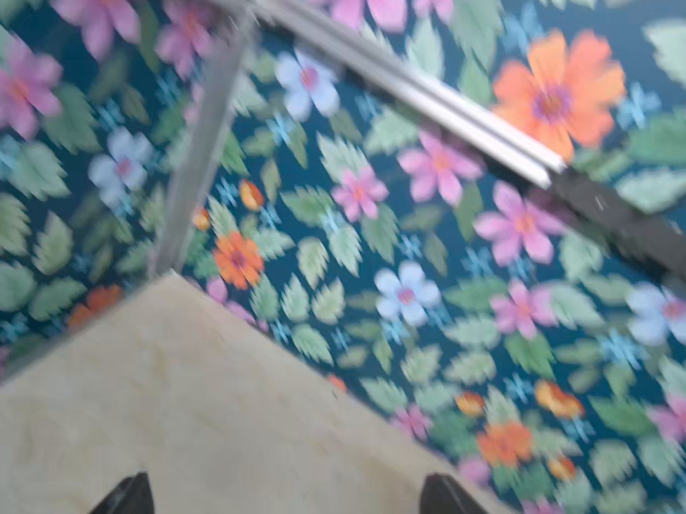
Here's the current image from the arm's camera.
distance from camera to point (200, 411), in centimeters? 42.5 centimeters
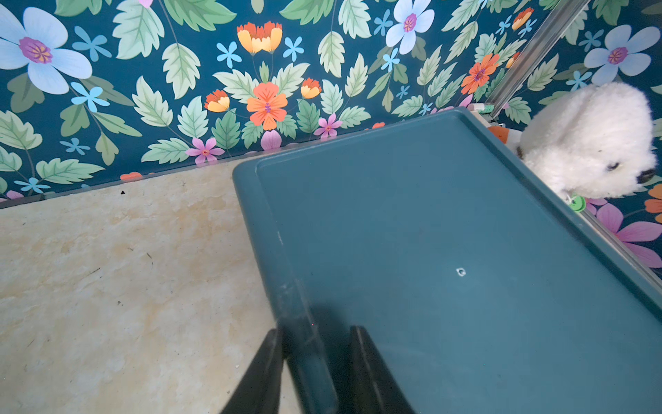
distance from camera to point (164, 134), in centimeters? 37.7 centimeters
